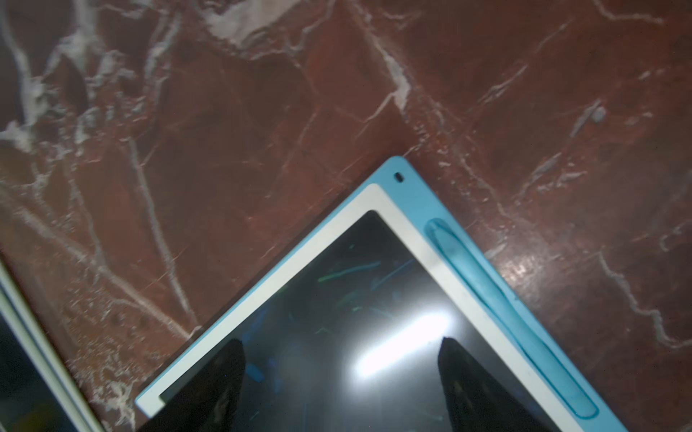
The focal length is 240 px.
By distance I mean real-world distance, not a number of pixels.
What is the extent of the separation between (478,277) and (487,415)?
0.062 metres

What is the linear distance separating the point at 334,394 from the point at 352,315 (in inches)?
2.35

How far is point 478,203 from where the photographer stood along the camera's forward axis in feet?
0.367

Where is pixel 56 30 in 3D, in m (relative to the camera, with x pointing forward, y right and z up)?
(0.137, -0.161, 0.096)

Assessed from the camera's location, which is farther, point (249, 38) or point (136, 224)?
point (136, 224)

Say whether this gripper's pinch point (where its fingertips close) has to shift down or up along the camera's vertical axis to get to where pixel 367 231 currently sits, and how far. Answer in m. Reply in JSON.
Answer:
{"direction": "up", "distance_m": 0.042}

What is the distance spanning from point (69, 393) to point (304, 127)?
32.7cm

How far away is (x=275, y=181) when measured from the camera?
13.1cm

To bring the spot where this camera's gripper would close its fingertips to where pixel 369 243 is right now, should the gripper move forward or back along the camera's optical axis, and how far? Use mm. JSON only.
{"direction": "forward", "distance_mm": 30}

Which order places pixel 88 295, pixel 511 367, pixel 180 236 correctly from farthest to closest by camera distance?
pixel 88 295 > pixel 180 236 > pixel 511 367

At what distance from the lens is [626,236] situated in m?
0.102

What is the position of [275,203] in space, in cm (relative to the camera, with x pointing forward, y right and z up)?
(13.5, -3.6, 0.4)

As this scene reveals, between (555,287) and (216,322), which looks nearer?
(555,287)

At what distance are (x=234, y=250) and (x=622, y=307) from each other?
0.649 feet

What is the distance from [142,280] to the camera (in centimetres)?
17.4

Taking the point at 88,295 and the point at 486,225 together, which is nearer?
the point at 486,225

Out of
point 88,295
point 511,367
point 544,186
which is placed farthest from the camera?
point 88,295

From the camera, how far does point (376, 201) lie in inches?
4.63

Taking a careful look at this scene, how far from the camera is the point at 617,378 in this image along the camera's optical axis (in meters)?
0.118

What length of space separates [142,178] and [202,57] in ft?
0.263

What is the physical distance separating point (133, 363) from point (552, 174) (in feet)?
1.016

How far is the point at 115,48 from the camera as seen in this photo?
13.2cm

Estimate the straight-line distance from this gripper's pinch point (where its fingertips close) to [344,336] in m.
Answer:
0.053

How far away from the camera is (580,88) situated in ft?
0.305

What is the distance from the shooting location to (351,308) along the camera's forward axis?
138 millimetres

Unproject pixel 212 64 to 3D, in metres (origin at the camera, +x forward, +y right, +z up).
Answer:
(0.122, -0.065, 0.069)

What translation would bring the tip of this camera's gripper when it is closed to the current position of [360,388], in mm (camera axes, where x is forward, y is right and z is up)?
(57, 12, -53)
